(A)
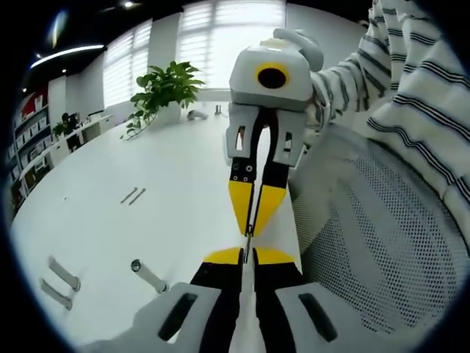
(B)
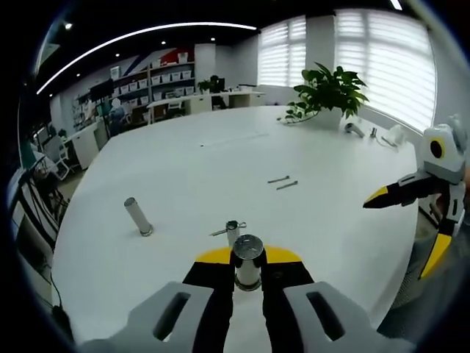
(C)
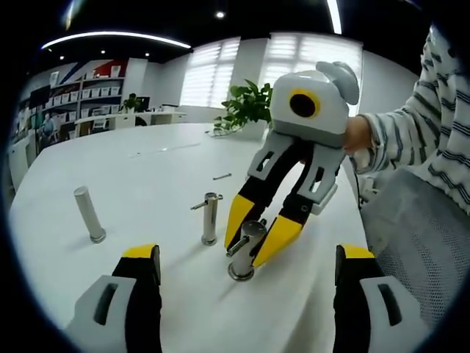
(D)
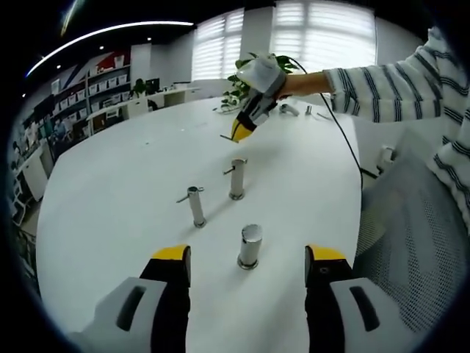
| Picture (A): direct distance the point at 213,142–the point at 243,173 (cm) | 41.2 |
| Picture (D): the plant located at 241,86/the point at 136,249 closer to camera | point at 136,249 |
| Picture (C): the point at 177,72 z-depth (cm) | 345.1 |
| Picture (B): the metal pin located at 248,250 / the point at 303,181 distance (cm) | 25.9 |
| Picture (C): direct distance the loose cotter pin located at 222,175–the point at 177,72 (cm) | 480.5 |
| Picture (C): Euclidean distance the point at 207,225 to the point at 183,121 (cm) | 343.5 |
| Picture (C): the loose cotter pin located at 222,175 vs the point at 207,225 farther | loose cotter pin located at 222,175 |
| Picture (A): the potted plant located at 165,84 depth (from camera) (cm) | 59.5 |
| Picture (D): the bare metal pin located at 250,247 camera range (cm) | 13.2 |
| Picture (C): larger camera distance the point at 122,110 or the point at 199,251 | point at 122,110 |
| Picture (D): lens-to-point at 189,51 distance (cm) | 297.0 |
